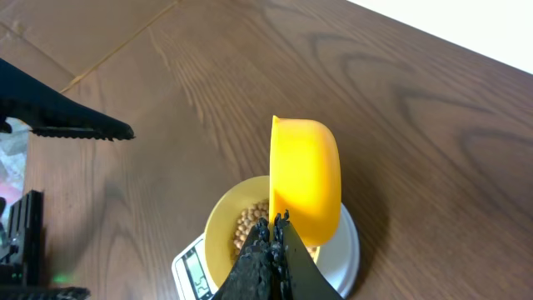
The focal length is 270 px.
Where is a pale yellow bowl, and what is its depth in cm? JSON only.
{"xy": [248, 192], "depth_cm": 29.5}
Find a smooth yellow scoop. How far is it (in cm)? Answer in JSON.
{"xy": [304, 152], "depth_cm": 11.5}
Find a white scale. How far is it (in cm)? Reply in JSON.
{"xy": [337, 263], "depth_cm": 25.5}
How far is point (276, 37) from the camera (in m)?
0.531
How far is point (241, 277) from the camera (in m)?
0.061
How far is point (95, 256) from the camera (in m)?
0.439
